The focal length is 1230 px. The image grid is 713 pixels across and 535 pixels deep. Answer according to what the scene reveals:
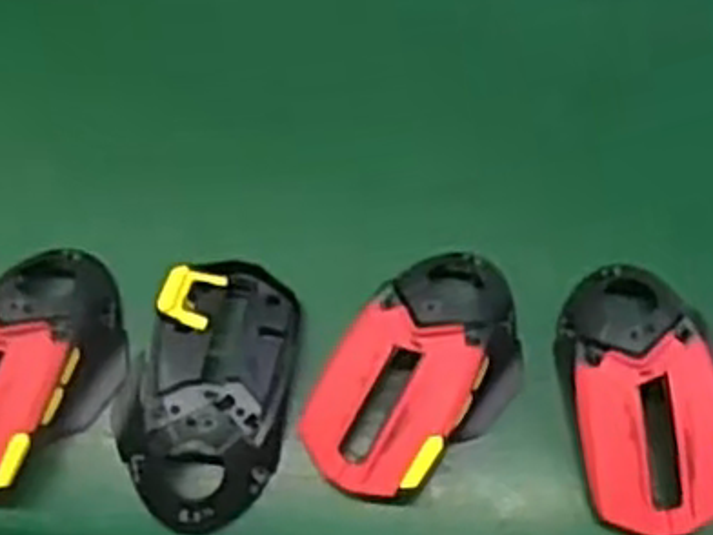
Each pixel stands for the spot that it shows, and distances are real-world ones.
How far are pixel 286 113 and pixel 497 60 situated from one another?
11.1cm

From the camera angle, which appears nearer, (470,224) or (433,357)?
(433,357)

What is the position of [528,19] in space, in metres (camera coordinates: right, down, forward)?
(0.088, -0.127, 0.632)

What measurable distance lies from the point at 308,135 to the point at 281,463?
167 mm

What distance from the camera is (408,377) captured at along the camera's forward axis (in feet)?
1.721

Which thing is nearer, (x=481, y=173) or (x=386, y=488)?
(x=386, y=488)

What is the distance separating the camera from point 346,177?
24.15 inches

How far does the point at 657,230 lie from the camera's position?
1.954ft

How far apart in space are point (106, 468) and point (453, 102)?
24.8cm

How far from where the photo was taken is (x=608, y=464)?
0.521 m

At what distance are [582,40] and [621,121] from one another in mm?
46

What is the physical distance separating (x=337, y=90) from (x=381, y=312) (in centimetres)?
14.2

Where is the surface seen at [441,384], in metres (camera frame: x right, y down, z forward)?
(0.036, 0.050, 0.522)

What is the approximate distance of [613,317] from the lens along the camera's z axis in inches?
20.95

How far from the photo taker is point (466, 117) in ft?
2.046

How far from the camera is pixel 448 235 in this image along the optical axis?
0.605m

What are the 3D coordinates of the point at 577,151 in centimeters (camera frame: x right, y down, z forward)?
(11.0, -5.7, 61.4)

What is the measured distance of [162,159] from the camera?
0.602 m

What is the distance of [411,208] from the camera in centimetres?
61.0

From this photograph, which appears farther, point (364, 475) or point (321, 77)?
point (321, 77)

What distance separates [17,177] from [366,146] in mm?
171
